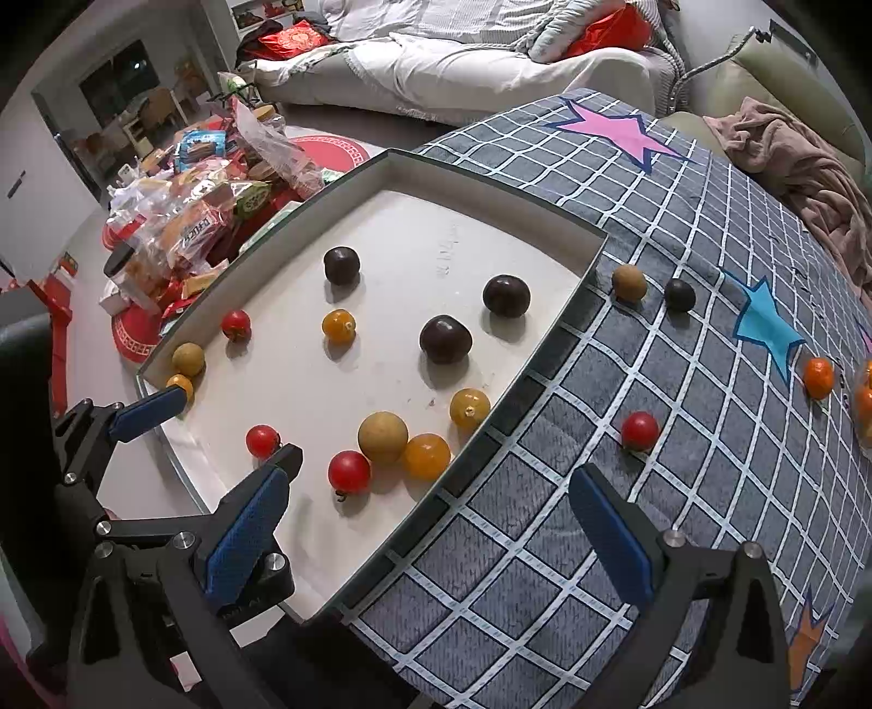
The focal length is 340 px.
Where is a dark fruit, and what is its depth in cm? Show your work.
Location: (446, 341)
Endpoints: (427, 322), (462, 357)
Span in pixels = sqrt((462 - 427)^2 + (357 - 322)^2) = 49 px
Real span: about 2.7 cm
Depth = focal length * real span / span in pixels = 340 * 2.7 / 49 = 18.7 cm
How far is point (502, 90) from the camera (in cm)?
77.8
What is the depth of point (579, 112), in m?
0.357
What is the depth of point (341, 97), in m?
1.294
